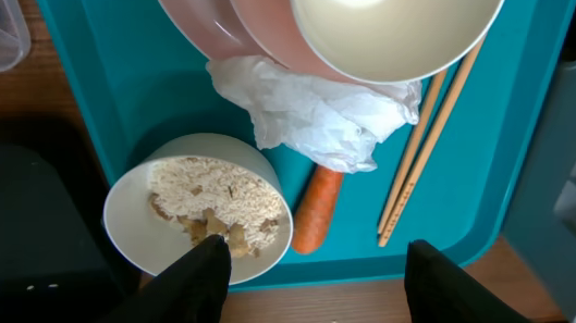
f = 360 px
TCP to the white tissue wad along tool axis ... 9.5 centimeters.
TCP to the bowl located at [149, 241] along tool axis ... 12.2 centimeters.
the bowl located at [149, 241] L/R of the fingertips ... Left.
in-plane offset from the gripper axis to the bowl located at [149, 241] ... 12.3 centimeters to the left, 11.5 centimeters down.
